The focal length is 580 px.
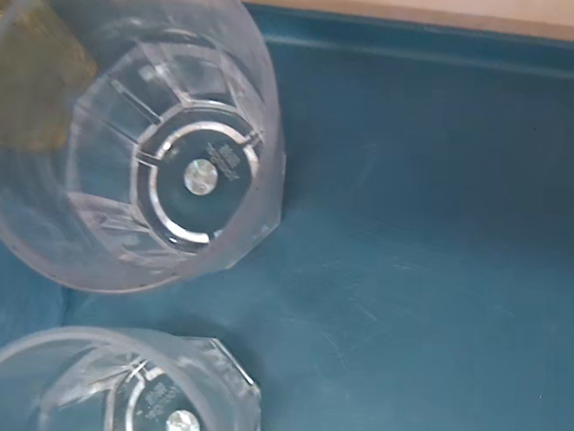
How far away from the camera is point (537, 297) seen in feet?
0.729

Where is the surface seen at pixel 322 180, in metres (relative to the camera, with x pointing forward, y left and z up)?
(0.239, -0.014, 0.012)

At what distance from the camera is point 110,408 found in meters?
0.239

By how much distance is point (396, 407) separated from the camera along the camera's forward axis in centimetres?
22.4

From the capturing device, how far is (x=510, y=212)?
227 millimetres

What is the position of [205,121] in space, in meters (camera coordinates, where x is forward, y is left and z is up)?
(0.247, 0.034, 0.035)

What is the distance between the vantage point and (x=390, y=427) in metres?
0.224

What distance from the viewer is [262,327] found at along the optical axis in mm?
235

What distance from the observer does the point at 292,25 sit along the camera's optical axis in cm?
24.6

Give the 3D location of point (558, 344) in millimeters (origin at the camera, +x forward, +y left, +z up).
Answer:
(219, -105, -47)

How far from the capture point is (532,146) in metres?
0.229

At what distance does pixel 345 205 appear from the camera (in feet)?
0.775
